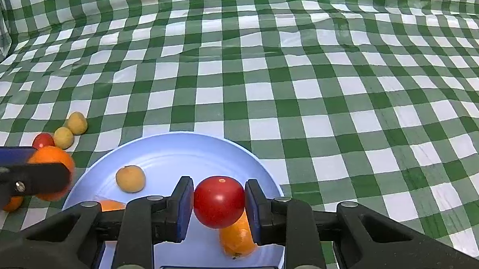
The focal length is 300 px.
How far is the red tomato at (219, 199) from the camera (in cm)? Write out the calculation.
Real size ≈ 2.4 cm
Opposite edges: (219, 176), (219, 228)
Apparent size = 228 − 176 = 52 px
Depth = focal length × real size / apparent size = 300 × 2.4 / 52 = 13.8 cm
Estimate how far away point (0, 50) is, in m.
0.512
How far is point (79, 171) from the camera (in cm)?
30.8
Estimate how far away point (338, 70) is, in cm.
38.6
